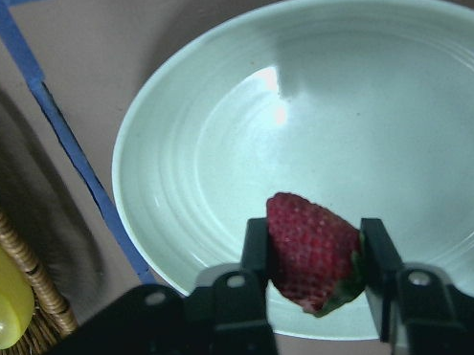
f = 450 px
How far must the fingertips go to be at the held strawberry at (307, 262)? The fingertips are 25 millimetres from the held strawberry at (307, 262).
